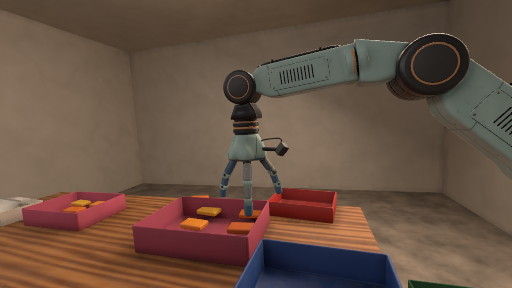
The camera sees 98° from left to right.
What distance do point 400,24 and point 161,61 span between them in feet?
14.823

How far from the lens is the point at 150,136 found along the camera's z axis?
16.805 ft

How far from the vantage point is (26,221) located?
1383 mm

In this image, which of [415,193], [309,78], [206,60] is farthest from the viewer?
[206,60]

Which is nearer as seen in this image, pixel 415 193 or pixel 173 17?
pixel 173 17

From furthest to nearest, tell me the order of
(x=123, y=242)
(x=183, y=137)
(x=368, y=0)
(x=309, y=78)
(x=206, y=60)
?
1. (x=183, y=137)
2. (x=206, y=60)
3. (x=368, y=0)
4. (x=123, y=242)
5. (x=309, y=78)

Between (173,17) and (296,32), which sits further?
(296,32)

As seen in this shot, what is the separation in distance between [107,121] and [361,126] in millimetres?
4844

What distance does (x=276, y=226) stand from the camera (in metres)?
1.218

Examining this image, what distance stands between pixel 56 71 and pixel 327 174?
4903mm

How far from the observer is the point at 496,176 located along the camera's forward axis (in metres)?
2.564

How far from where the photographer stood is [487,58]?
2.661m

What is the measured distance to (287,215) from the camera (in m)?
1.309

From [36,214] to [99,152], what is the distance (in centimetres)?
340.6

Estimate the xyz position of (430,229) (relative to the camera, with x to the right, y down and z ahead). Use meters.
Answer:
(2.012, 0.986, 2.587)

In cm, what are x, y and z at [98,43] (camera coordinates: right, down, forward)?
(-303.9, -193.9, 432.9)

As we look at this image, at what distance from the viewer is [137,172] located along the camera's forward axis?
17.029 feet

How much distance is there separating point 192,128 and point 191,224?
3.891 m

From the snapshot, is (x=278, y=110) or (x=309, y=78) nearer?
(x=309, y=78)

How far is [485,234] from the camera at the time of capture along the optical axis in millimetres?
2427

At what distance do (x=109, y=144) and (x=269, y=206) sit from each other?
4394mm

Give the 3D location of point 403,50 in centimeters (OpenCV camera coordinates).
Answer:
(26.0, -16.5, 39.5)

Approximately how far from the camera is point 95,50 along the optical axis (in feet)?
14.001
